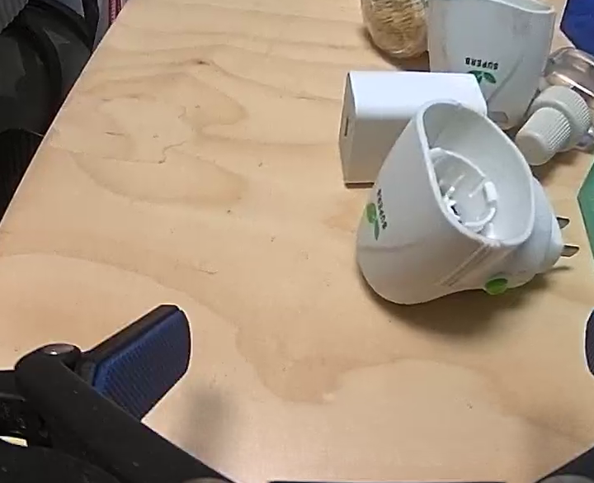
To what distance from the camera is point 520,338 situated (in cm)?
18.8

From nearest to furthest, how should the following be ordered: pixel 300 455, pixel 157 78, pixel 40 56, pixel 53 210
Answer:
pixel 300 455
pixel 53 210
pixel 157 78
pixel 40 56

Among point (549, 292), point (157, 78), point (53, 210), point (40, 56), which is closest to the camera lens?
point (549, 292)

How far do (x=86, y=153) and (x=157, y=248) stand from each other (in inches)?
2.38

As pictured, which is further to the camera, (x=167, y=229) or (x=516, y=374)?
(x=167, y=229)

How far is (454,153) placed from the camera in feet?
0.56

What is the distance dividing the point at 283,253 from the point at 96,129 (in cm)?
10.2

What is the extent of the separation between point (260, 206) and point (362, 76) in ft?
0.19

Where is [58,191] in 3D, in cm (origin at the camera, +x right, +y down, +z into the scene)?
(-9.2, -1.7, 22.5)

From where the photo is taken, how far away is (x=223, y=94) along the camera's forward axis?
262 millimetres

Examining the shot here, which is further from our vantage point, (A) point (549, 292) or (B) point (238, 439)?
(A) point (549, 292)

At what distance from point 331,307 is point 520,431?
0.07 meters

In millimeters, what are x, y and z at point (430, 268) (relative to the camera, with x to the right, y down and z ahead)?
(36, 8, 164)

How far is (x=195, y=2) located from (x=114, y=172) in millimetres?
127

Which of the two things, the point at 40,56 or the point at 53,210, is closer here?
the point at 53,210

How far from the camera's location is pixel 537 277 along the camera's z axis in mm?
201

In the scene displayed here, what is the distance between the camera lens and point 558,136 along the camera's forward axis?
21.7 cm

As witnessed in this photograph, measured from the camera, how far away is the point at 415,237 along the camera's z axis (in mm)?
161

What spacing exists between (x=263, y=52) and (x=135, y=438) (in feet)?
0.77

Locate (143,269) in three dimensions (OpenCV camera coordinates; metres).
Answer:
(-0.051, 0.010, 0.203)

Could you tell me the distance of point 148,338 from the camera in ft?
0.41

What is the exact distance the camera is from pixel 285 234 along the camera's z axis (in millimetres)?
213

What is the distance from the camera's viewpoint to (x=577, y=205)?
0.729 feet
